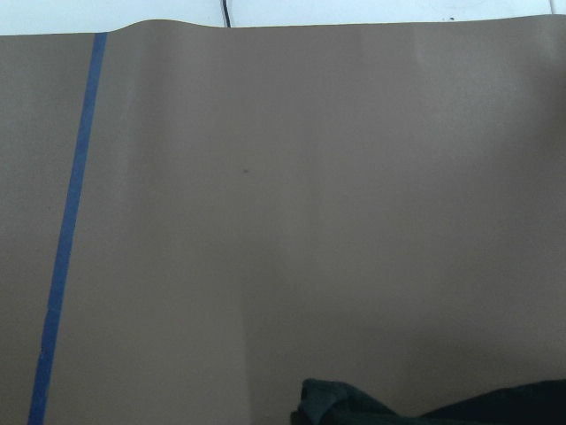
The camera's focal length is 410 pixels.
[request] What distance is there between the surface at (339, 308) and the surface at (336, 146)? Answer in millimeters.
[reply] 108
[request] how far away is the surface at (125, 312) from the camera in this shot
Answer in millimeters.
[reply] 263
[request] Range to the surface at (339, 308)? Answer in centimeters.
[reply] 25.3
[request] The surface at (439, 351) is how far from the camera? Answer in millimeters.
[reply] 243
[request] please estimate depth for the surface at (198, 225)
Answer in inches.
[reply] 10.8
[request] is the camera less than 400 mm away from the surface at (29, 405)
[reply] Yes.
